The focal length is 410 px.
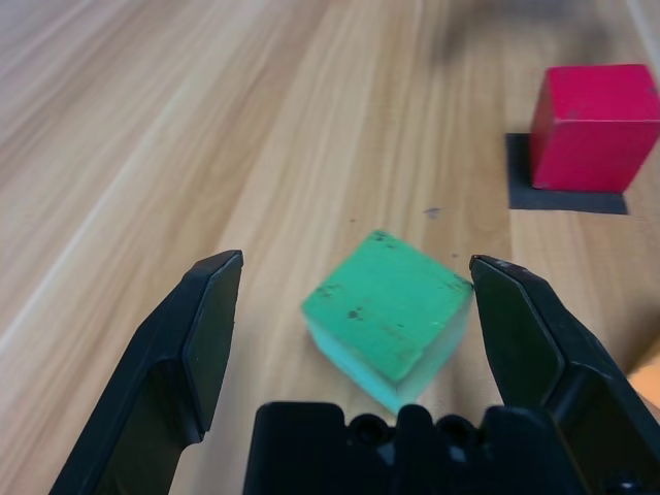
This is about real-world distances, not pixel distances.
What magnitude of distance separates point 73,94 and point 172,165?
0.515 ft

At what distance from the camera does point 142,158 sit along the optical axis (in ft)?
0.84

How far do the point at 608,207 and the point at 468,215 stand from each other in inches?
2.38

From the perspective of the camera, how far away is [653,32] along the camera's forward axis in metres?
0.25

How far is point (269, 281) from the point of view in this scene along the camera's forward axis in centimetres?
18.4

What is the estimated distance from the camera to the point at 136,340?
8.1 centimetres

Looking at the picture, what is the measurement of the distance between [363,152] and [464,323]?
0.402 feet

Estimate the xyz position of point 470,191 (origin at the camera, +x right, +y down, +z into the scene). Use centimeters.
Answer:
(6.9, -2.9, 19.8)

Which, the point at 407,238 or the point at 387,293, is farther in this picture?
the point at 407,238

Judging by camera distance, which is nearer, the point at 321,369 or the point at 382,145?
the point at 321,369

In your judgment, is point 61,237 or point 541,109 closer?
point 541,109

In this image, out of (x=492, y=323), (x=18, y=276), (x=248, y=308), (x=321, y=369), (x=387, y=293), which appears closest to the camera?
(x=492, y=323)

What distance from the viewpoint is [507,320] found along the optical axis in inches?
3.80

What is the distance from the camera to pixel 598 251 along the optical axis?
16.7 centimetres

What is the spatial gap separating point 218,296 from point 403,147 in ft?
0.52

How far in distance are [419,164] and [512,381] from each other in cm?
14.5

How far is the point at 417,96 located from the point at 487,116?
46mm

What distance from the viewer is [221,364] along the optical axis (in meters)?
0.10

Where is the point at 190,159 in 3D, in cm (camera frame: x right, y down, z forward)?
(-8.6, -5.7, 24.8)

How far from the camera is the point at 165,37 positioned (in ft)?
1.20

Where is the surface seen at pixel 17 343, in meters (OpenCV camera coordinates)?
(-0.144, 0.043, 0.184)

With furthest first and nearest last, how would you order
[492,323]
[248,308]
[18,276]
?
[18,276] > [248,308] > [492,323]

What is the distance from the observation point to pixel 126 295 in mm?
191
